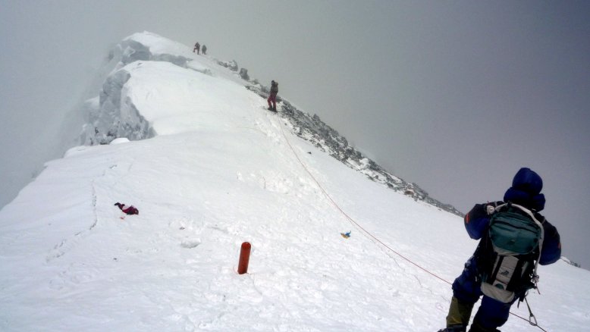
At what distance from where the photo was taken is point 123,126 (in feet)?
51.0

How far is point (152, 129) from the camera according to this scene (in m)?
12.6

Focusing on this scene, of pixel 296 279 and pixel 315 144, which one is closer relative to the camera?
pixel 296 279

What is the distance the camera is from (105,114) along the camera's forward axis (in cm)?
2328

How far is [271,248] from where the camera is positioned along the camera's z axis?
6.16 m

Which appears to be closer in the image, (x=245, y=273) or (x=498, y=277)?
(x=498, y=277)

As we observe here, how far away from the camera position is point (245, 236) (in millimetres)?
6345

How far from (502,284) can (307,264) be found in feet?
12.0

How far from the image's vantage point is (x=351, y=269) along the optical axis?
6.20m

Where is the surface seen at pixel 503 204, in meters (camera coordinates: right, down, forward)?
(2.51, 0.46, 3.16)

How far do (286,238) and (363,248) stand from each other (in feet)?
7.94

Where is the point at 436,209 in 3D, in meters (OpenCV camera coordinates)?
(10.65, 3.29, 19.76)

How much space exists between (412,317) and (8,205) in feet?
27.8

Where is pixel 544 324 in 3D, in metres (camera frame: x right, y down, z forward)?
(5.39, 3.42, 5.65)

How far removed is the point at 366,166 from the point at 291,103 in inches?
587

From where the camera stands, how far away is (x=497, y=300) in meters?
3.05

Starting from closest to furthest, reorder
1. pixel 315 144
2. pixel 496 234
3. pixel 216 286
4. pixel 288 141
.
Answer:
pixel 496 234
pixel 216 286
pixel 288 141
pixel 315 144

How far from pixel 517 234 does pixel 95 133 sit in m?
29.5

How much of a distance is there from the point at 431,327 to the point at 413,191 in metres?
24.5

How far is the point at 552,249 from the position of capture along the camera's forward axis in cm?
300

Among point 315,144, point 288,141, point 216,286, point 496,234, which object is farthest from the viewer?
point 315,144

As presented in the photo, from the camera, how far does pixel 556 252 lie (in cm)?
306

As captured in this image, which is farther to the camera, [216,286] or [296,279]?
[296,279]
